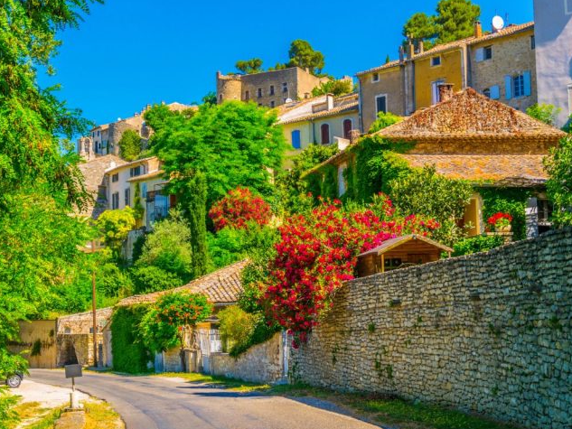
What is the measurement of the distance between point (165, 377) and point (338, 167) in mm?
15266

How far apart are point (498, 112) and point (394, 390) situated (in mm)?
23396

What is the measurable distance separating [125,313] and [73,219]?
29695mm

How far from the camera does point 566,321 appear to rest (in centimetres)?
1208

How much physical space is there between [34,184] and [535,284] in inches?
314

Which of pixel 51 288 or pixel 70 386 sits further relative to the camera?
pixel 70 386

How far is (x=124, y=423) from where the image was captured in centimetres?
1996

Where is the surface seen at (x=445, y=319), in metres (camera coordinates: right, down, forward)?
(3.39, 2.22, 17.21)

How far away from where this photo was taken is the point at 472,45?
63.5 meters

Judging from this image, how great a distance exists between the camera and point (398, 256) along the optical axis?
25398 millimetres

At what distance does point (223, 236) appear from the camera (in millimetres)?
56935

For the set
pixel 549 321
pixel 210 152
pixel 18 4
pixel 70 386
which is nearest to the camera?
pixel 18 4

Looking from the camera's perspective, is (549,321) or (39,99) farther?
(549,321)

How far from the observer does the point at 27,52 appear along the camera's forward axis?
10.1 m

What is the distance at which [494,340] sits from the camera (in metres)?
14.9

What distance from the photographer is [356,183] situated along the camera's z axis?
4005 cm

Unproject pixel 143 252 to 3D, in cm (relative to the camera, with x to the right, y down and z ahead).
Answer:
(-1137, 302, 6390)

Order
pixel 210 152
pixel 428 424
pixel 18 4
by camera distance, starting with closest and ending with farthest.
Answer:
pixel 18 4
pixel 428 424
pixel 210 152

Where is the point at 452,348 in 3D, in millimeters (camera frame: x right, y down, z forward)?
(3458, 2783, 16883)

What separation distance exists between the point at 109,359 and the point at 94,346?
8.16 feet

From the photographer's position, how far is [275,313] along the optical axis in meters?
26.4

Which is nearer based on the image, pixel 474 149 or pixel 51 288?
pixel 51 288

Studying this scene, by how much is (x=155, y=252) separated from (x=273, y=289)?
34871 mm
